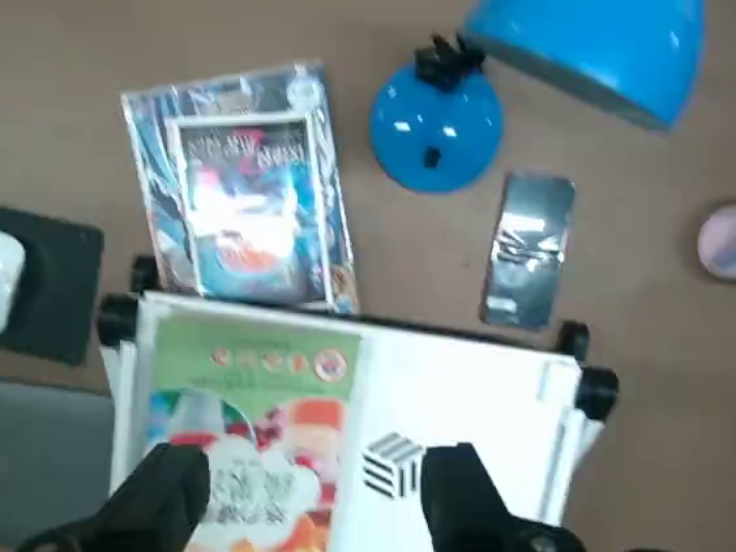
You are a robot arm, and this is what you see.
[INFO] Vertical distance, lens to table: 22.0 inches
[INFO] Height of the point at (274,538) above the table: 5.1 inches
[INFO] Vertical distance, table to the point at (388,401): 4.5 inches
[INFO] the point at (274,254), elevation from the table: 0.8 inches
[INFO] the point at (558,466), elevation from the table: 4.9 inches
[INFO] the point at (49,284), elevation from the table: 0.0 inches
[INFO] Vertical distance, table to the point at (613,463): 0.0 inches
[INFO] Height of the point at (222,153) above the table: 1.3 inches
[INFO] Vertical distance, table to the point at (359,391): 4.5 inches
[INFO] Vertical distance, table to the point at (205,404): 6.2 inches
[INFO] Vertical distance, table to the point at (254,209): 1.1 inches
